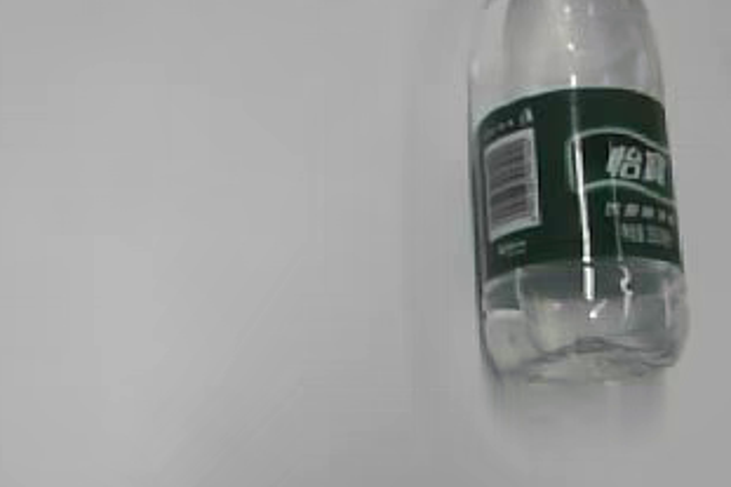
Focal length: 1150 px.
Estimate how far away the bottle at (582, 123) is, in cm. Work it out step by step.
Real size ≈ 5.8 cm
Opposite edges: (471, 132), (663, 118)
Apparent size = sqrt((663 - 471)^2 + (132 - 118)^2) = 193 px
Distance = focal length * real size / apparent size = 1150 * 5.8 / 193 = 34.6 cm
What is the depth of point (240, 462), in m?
0.365
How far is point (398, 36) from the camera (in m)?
0.412
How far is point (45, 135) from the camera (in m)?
0.393
